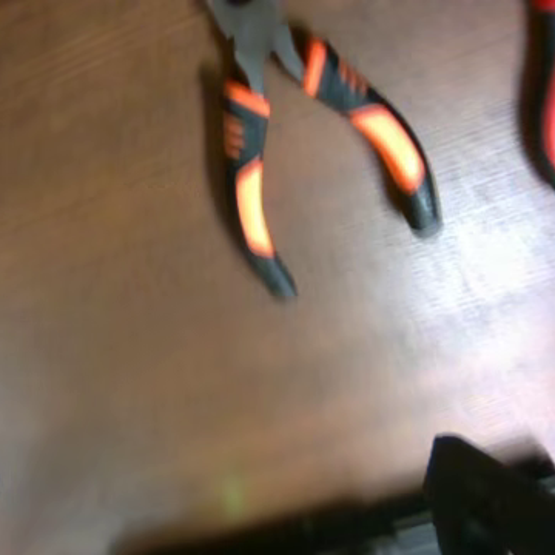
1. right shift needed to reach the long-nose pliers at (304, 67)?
yep
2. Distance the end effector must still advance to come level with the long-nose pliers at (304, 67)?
116 mm
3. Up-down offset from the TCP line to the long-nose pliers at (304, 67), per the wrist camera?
65 mm up
